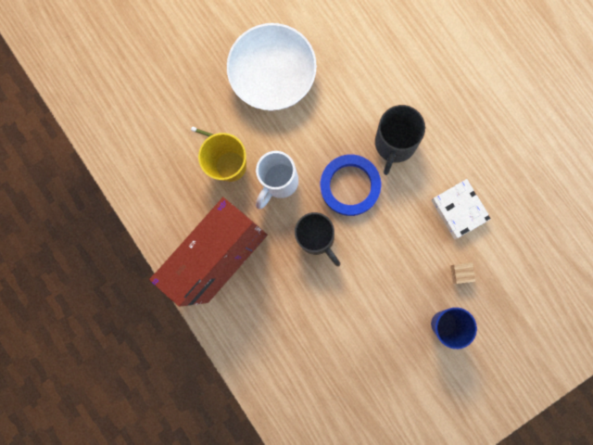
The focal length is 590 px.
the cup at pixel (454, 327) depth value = 105.1 cm
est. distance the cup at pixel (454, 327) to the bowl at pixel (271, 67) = 59.0 cm
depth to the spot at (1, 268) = 190.9 cm
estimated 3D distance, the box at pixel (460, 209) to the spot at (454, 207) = 1.2 cm
